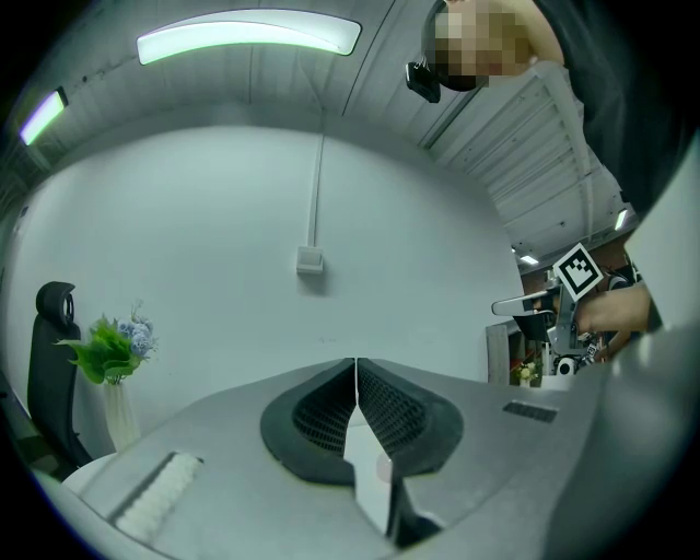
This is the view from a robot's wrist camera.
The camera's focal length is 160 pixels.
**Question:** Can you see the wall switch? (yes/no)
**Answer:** yes

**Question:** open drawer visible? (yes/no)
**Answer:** no

